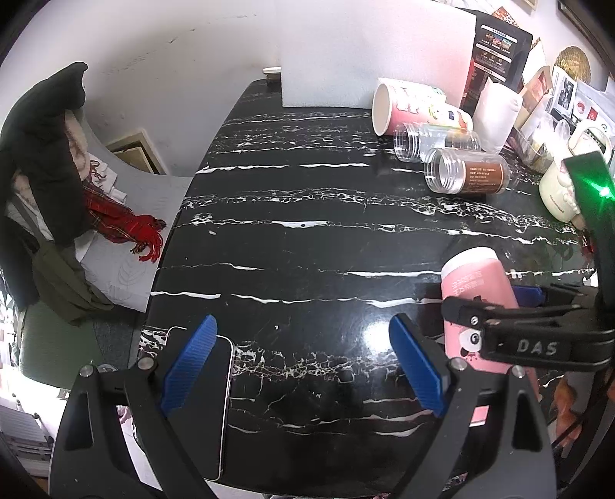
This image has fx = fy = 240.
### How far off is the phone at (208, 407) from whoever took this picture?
~15.9 cm.

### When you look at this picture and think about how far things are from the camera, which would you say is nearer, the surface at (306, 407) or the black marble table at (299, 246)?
The surface at (306, 407).

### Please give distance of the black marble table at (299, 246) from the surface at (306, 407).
~15.6 cm.

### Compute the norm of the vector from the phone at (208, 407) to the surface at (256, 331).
~8.7 cm.

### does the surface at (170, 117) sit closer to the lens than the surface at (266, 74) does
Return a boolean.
False

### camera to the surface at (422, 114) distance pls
~27.5 cm.

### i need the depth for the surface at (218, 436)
~14.4 cm.

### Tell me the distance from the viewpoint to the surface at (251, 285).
~22.3 cm.

